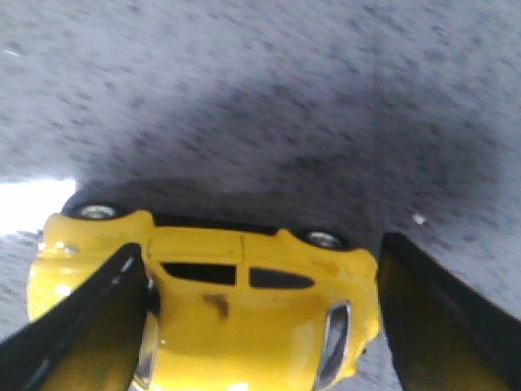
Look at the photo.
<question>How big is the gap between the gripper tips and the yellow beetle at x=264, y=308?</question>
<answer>0.3in.</answer>
